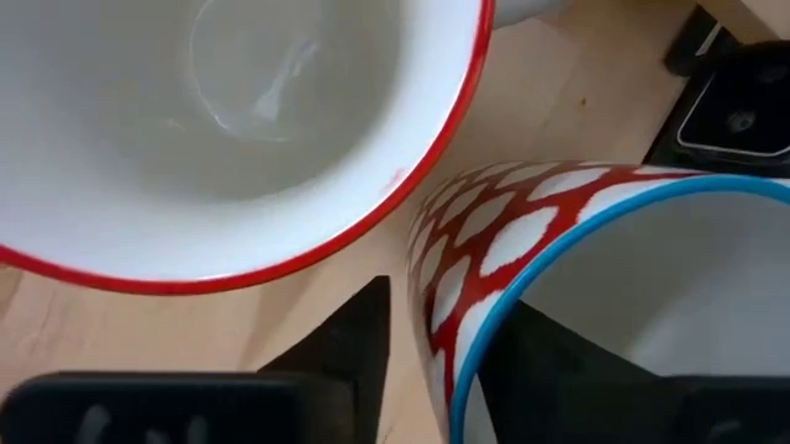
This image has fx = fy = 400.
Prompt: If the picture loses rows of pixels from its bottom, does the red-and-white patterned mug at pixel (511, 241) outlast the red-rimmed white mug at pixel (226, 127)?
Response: No

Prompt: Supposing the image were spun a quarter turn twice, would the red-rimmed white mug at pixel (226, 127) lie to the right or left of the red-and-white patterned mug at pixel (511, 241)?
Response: Right

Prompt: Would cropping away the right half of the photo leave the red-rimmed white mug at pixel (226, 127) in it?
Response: Yes

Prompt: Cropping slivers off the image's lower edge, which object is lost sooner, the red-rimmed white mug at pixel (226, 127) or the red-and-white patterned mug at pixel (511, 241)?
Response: The red-and-white patterned mug

